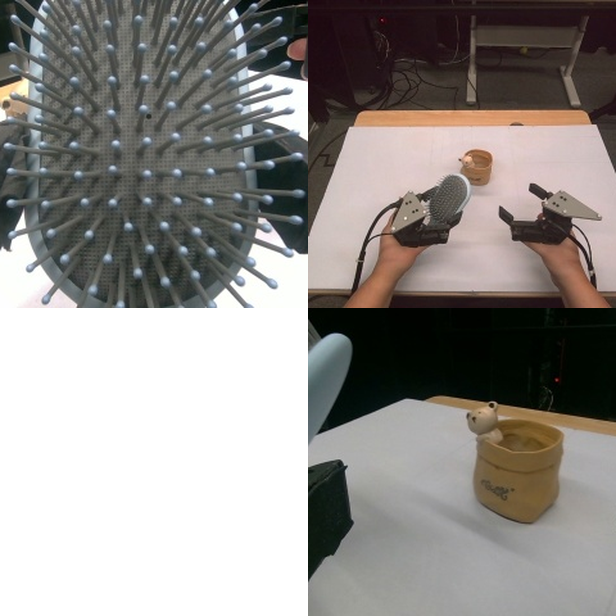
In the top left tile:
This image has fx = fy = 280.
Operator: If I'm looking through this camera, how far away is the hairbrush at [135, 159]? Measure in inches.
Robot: The hairbrush at [135, 159] sits about 4.0 inches away.
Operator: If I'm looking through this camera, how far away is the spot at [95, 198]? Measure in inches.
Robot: The spot at [95, 198] sits about 3.8 inches away.
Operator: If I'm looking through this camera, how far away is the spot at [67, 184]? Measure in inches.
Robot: The spot at [67, 184] sits about 3.8 inches away.
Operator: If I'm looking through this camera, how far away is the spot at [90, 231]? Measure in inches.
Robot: The spot at [90, 231] sits about 3.6 inches away.
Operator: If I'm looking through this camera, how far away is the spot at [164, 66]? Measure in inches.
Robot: The spot at [164, 66] sits about 3.9 inches away.
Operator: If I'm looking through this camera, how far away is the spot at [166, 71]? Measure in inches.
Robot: The spot at [166, 71] sits about 4.3 inches away.
